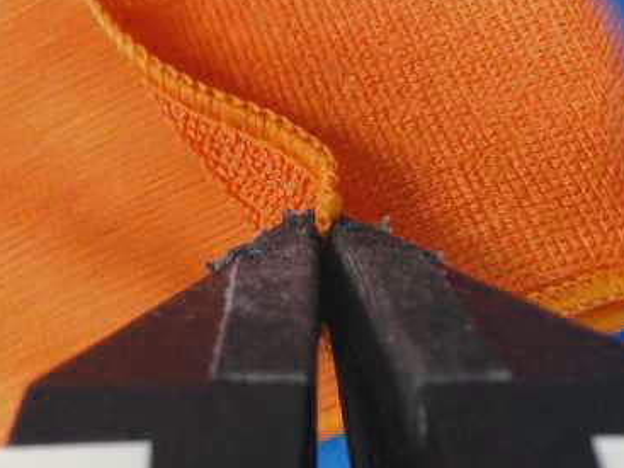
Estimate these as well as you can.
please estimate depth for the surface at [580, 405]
About 0.079m.
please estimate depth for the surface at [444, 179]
About 0.181m.
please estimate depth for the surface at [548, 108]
About 0.183m.
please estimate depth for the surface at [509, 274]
About 0.179m.
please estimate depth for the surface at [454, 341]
About 0.091m.
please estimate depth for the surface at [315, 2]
About 0.185m.
